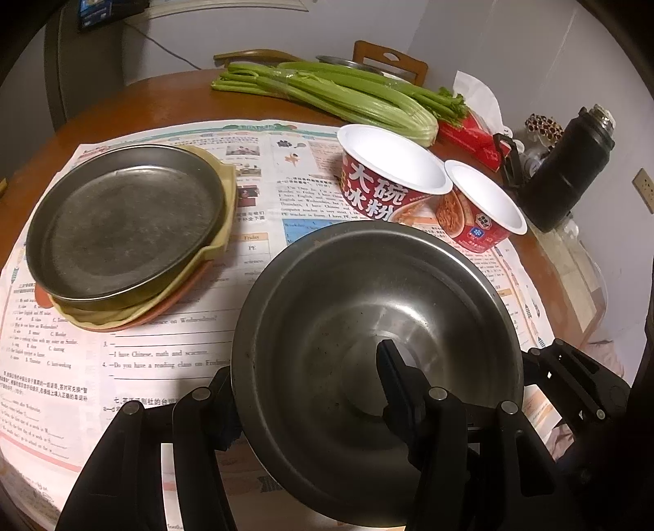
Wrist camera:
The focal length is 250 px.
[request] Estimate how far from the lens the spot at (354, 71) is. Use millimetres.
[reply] 358 mm
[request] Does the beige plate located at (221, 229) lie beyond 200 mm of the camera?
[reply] nope
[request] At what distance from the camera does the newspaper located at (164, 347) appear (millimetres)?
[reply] 116 mm
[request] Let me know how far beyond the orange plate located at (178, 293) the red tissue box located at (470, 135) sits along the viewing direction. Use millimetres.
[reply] 272 mm
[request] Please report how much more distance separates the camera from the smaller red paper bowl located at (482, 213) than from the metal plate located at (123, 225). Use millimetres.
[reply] 60 mm
